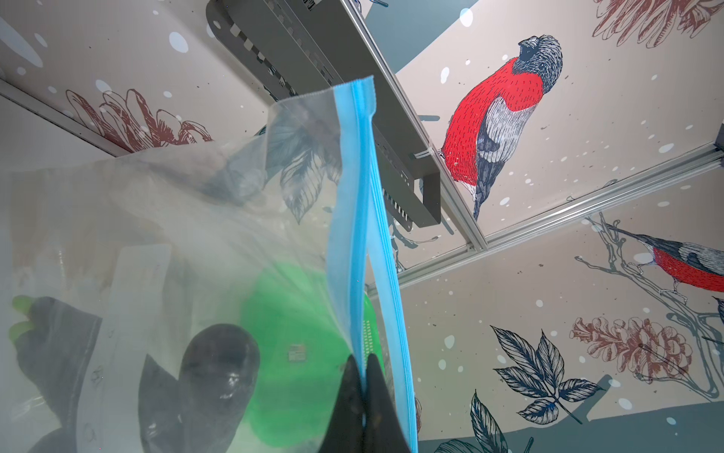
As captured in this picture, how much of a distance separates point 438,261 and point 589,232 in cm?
39.7

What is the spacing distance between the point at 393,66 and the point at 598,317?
0.655 metres

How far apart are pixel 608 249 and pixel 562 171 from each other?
0.678 ft

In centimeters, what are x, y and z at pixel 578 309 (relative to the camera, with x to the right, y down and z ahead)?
(50.4, 19.1, 58.5)

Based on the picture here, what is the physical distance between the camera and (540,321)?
2.029 feet

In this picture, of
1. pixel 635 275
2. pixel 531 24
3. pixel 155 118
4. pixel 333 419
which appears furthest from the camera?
pixel 635 275

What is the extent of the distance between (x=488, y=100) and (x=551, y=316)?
0.498 meters

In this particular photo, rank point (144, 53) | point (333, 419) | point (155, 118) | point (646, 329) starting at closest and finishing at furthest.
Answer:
1. point (333, 419)
2. point (144, 53)
3. point (155, 118)
4. point (646, 329)

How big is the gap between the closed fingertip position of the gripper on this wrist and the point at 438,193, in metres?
0.422

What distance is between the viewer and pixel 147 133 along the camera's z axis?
0.441 metres

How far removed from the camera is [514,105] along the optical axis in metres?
0.483

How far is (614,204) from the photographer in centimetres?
65.1

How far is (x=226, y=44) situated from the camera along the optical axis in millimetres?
229

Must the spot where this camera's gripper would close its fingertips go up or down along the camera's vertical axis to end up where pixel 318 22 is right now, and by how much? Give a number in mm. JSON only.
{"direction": "up", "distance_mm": 279}

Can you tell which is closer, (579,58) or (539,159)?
(579,58)

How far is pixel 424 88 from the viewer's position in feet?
1.448

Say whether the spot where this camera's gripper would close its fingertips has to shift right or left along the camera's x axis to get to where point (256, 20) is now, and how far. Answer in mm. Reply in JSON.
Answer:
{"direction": "left", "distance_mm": 85}

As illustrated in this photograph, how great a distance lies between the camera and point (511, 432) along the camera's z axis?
560 mm

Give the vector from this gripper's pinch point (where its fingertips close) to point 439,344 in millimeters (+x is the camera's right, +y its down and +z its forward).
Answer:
(232, 286, 650)

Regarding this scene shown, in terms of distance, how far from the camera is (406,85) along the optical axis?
17.12 inches

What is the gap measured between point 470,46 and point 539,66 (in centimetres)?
13.6

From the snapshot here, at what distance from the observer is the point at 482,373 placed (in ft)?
2.109

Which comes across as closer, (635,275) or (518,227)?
(635,275)

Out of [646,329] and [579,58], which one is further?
[646,329]

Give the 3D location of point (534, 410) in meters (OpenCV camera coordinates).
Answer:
(0.379, 0.384, 0.552)

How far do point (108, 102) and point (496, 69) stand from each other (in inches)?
24.74

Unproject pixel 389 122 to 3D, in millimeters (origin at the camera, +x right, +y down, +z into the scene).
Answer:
(49, -155, 425)
